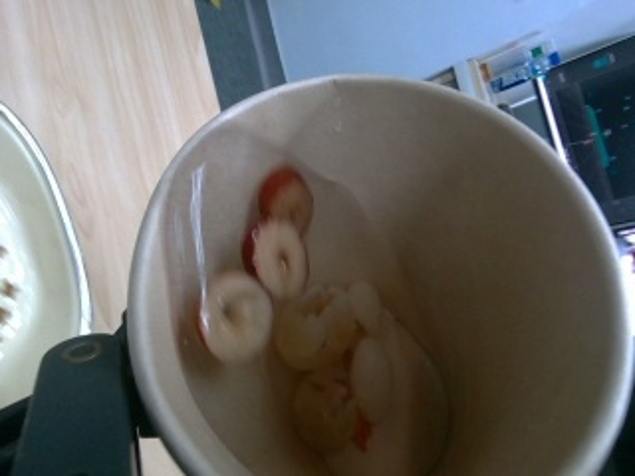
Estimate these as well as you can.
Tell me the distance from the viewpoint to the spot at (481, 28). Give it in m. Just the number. 1.276
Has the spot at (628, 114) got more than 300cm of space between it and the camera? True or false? false
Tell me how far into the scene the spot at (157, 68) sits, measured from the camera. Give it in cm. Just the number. 43.3
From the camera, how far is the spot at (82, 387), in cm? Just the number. 6.1
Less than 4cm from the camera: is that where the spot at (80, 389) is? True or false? false
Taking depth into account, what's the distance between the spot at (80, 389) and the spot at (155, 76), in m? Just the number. 0.429
